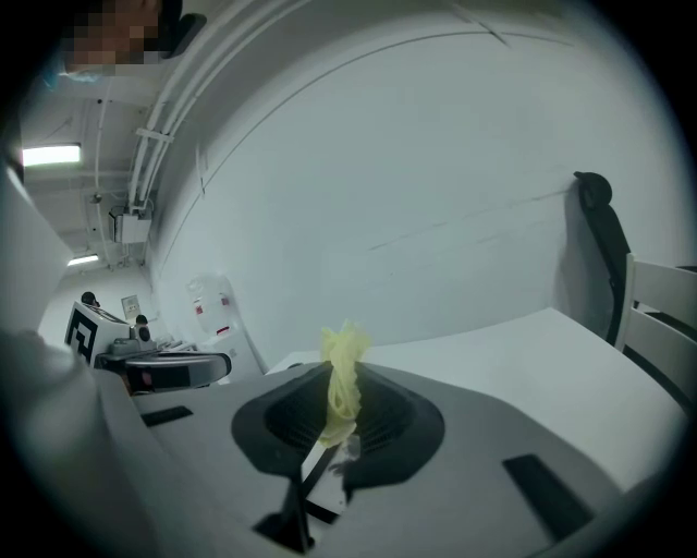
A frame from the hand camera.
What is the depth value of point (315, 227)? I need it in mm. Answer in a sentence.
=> I'd estimate 760 millimeters.
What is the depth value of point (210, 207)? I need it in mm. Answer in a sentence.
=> I'd estimate 1086 millimeters.
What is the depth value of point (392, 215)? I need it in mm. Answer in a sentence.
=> I'd estimate 627 millimeters.
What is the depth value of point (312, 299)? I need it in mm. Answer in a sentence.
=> I'd estimate 841 millimeters.
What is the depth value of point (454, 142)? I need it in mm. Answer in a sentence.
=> I'd estimate 471 millimeters.
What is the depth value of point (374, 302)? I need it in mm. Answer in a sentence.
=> I'd estimate 721 millimeters.
